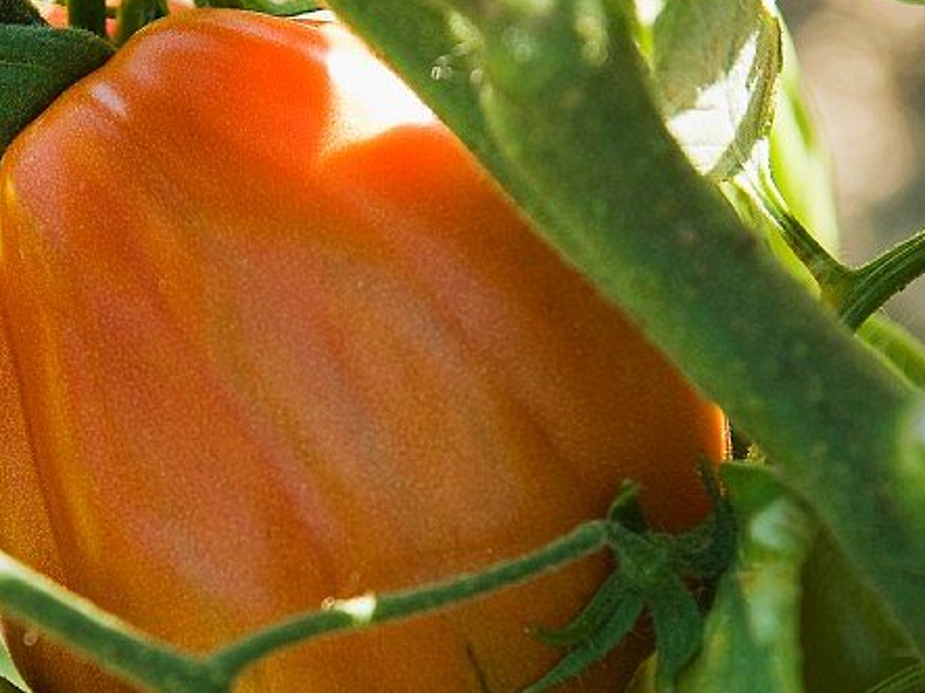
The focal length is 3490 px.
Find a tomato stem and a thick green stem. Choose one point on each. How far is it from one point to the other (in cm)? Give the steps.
Tomato stem: pixel (406, 600), depth ≈ 36.4 cm
Thick green stem: pixel (512, 107), depth ≈ 35.8 cm
Difference across the image ≈ 5.2 cm
Depth difference = 36.4 − 35.8 = 0.6 cm
Distance = √(difference across the image² + depth difference²) = √(5.2² + 0.6²) = 5.2 cm
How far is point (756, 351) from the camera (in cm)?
36.1
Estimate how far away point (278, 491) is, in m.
0.411
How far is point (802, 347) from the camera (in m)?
0.362
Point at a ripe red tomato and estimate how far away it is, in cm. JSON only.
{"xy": [301, 412], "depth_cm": 41.1}
